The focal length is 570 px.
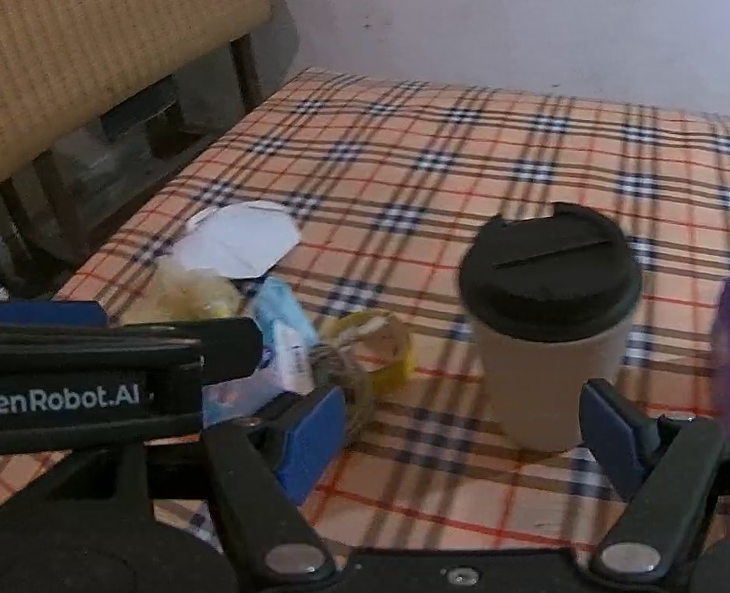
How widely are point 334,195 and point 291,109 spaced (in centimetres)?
22.1

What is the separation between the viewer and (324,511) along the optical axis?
303 millimetres

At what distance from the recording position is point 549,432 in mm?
282

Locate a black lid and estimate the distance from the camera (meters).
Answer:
(548, 324), 0.224 meters

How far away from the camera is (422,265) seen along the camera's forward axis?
1.434 ft

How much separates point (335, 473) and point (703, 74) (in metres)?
0.982

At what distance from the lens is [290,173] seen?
56.9cm

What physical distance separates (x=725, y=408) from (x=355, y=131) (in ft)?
1.546

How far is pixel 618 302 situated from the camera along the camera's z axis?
22.3 centimetres

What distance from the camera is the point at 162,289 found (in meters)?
0.394

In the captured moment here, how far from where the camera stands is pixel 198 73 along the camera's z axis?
54.44 inches

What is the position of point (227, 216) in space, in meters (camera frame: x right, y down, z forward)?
(-0.109, -0.061, 0.440)

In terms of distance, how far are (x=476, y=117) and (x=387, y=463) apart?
0.417 metres

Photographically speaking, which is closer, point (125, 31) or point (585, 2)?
point (125, 31)

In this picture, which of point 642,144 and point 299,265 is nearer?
point 299,265

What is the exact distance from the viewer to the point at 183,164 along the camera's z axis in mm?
1340

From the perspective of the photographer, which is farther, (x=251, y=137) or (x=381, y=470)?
(x=251, y=137)

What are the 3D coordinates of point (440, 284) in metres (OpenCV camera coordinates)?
(0.055, -0.009, 0.418)
